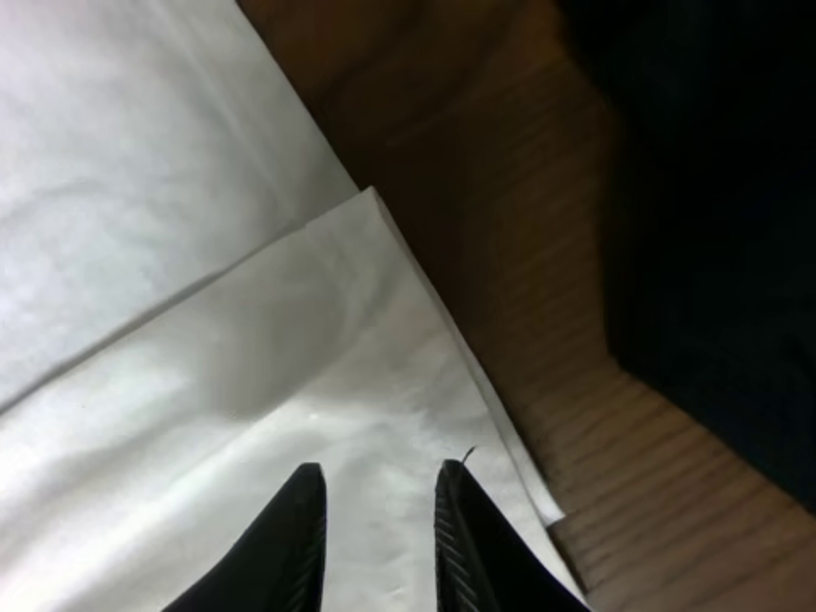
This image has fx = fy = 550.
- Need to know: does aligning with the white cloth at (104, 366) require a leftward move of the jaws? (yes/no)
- yes
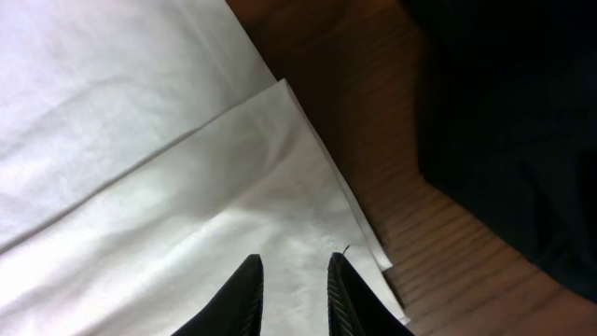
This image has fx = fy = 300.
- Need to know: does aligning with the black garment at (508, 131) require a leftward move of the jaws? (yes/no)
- no
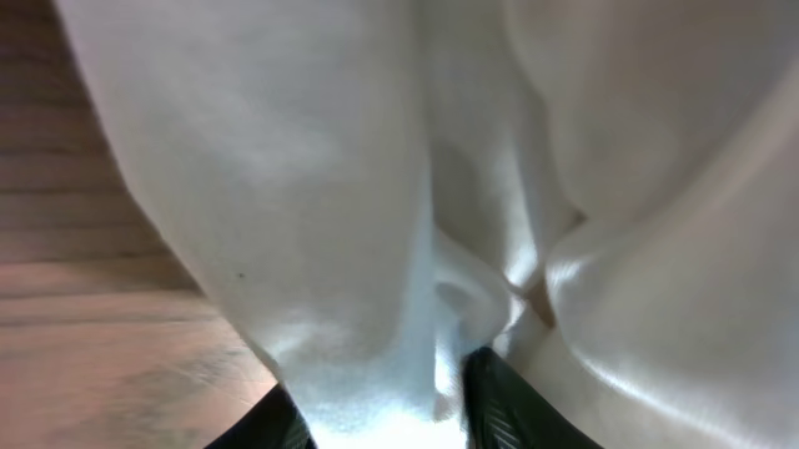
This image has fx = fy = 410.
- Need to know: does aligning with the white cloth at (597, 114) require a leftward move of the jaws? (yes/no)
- no
